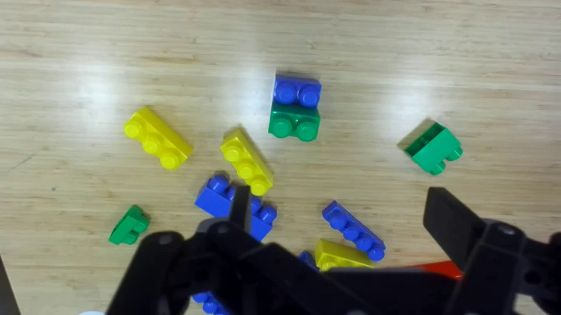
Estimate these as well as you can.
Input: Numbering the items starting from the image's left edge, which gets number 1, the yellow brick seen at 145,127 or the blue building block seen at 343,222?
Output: the yellow brick
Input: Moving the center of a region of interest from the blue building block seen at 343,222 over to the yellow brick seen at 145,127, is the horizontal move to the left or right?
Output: left
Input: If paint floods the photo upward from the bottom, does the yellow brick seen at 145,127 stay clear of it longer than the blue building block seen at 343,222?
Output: yes
